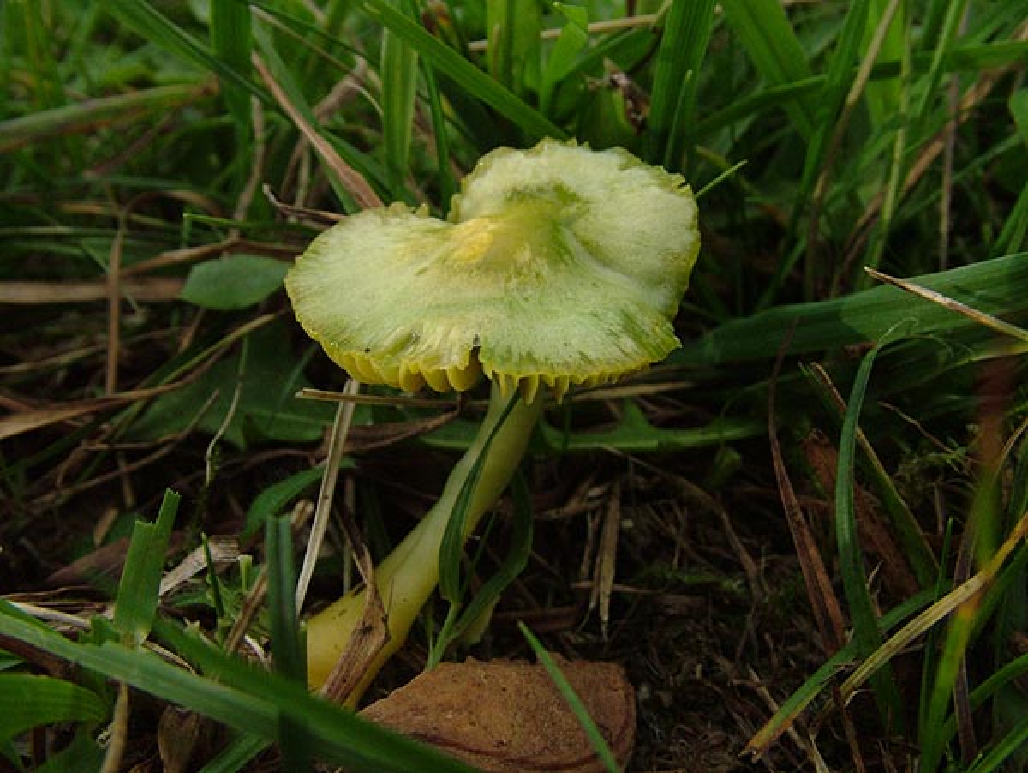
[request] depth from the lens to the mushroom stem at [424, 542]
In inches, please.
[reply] 5.8 in.
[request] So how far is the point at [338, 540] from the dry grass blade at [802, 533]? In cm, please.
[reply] 4.9 cm.
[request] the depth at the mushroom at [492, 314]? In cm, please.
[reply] 13.4 cm.
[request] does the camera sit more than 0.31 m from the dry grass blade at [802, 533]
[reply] Nope.
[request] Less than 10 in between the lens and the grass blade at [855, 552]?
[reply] Yep.
